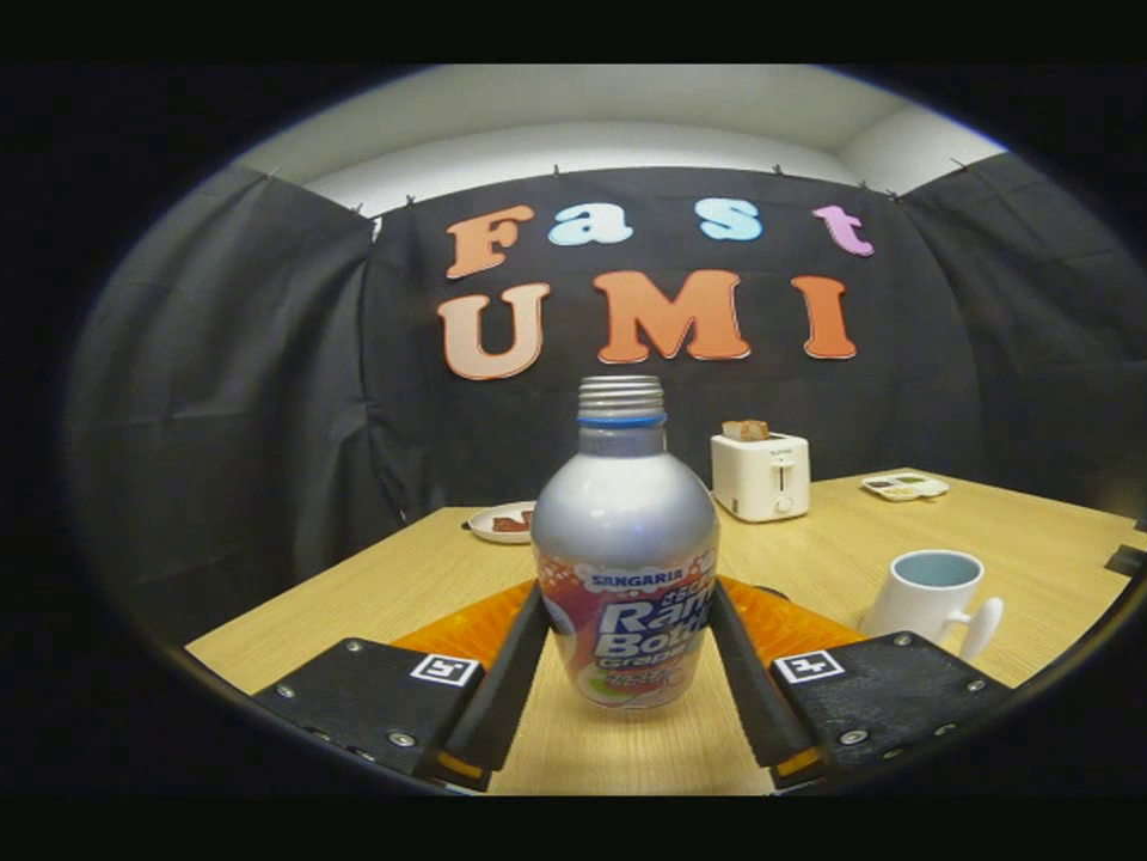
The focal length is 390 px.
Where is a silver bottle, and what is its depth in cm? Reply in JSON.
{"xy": [624, 526], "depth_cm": 10.4}
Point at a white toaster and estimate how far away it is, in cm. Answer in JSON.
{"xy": [759, 474], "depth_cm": 58.5}
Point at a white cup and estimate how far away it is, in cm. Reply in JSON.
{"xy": [925, 604], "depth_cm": 17.8}
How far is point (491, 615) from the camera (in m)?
0.11
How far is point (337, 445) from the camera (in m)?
0.87
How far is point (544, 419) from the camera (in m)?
0.96
